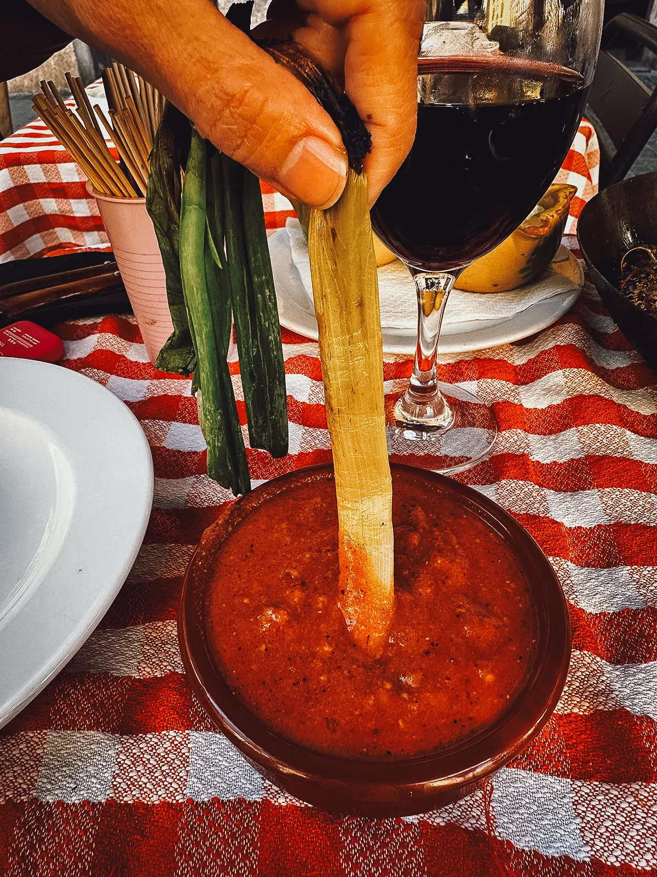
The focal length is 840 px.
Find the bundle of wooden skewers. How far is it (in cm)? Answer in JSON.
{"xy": [119, 128], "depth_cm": 45.8}
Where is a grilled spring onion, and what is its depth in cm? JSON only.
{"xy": [354, 409], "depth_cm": 29.2}
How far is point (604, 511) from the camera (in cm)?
42.5
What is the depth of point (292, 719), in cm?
29.6
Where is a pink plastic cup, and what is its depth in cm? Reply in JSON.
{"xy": [138, 266], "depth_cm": 48.7}
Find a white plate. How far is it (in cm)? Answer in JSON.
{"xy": [401, 336], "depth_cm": 55.5}
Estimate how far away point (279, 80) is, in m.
0.233
